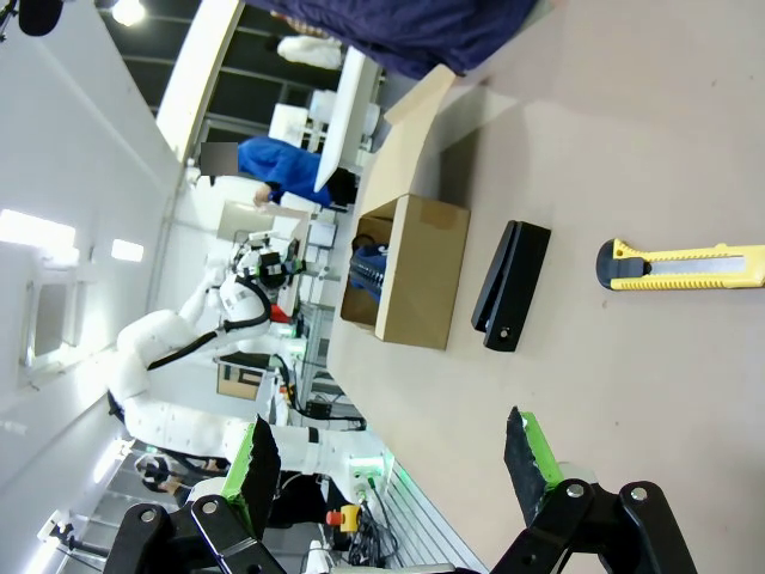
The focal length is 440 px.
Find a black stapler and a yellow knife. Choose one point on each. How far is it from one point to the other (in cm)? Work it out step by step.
Black stapler: at (513, 286), depth ≈ 38.8 cm
Yellow knife: at (681, 267), depth ≈ 22.9 cm
Gap across the image ≈ 7.0 cm
Depth gap = 38.8 - 22.9 = 15.9 cm
Straight-line distance = √(gap across the image² + depth gap²) = √(7.0² + 15.9²) = 17.4 cm
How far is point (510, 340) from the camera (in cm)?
39.8
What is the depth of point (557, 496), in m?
0.10
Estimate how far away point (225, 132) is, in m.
5.83
